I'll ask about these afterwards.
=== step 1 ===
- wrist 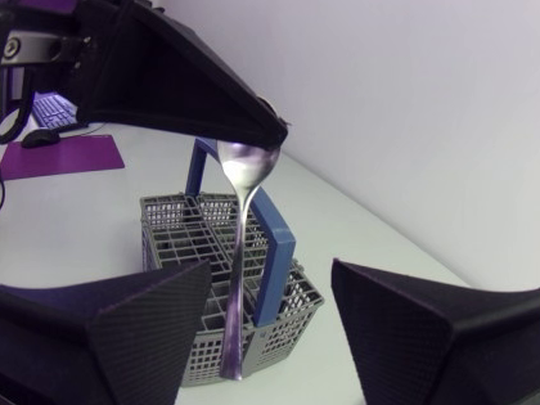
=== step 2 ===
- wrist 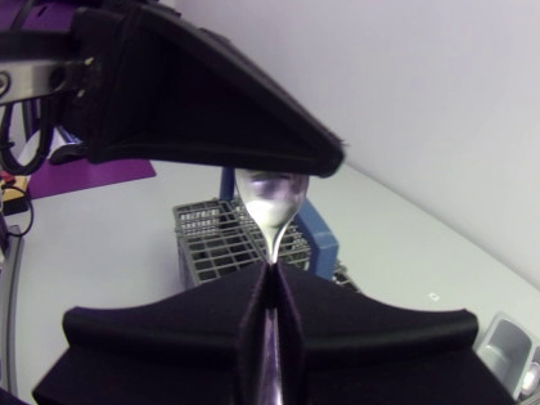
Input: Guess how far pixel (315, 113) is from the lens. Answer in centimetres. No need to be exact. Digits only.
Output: 98
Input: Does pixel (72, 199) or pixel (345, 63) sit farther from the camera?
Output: pixel (345, 63)
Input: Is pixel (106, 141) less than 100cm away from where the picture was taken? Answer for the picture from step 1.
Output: Yes
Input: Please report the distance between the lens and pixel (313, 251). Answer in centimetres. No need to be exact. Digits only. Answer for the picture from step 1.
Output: 56
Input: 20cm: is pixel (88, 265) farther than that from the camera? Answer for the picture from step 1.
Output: Yes
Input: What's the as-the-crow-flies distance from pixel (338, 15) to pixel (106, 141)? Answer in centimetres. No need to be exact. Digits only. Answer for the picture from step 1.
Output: 81
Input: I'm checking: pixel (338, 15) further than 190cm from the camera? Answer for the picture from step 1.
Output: No
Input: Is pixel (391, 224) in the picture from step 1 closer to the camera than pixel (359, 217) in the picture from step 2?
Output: No
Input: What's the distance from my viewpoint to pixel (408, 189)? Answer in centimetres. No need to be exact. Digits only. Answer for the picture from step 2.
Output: 74
